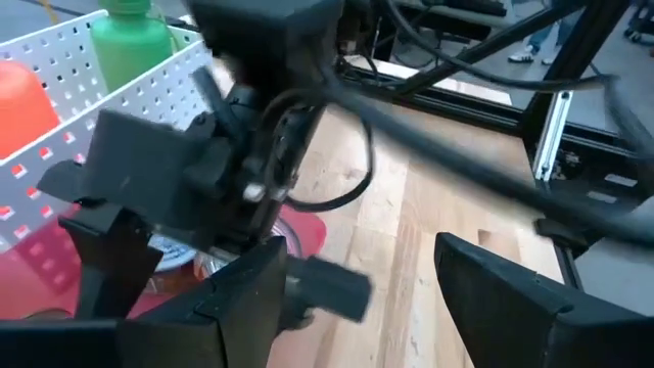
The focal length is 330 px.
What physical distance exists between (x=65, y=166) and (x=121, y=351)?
0.550 ft

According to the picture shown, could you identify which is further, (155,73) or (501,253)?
(501,253)

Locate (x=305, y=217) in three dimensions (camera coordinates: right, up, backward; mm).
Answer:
(-21, -26, -288)

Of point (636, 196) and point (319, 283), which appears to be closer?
point (319, 283)

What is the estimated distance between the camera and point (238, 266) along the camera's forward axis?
8.1 centimetres

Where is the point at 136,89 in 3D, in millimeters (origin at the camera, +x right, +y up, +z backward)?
(-172, 87, -292)

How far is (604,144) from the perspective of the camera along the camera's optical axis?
544mm

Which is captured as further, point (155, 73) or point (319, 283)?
point (155, 73)

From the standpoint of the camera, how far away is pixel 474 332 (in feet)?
0.274

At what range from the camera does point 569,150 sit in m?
0.549

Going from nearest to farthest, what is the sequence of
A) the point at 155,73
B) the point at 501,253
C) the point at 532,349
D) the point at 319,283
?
the point at 532,349 → the point at 319,283 → the point at 155,73 → the point at 501,253

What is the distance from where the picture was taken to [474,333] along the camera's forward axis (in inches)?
3.27

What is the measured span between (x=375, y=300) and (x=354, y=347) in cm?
4.9

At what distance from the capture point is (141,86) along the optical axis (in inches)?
11.75

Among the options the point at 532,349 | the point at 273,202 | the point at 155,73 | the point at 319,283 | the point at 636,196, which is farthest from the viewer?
the point at 636,196

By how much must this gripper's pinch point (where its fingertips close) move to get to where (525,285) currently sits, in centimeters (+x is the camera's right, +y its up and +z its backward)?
(3.1, -0.1, 4.1)

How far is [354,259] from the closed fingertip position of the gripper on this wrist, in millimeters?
229

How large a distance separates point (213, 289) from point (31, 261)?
0.252 m

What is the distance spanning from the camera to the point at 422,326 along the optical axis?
0.948 ft

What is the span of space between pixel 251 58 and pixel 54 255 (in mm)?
234

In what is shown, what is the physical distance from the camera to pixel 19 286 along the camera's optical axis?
23.0cm

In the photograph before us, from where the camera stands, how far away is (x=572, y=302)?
2.42 inches

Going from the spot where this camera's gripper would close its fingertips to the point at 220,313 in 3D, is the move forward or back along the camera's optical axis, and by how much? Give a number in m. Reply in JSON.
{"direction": "back", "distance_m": 0.050}

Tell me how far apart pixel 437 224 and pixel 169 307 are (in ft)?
1.178

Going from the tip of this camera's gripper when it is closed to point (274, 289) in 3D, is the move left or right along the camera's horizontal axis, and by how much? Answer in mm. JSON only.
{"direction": "left", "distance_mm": 25}

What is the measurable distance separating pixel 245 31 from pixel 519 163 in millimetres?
497

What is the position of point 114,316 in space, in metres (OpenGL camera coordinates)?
(-0.110, -0.066, -0.168)
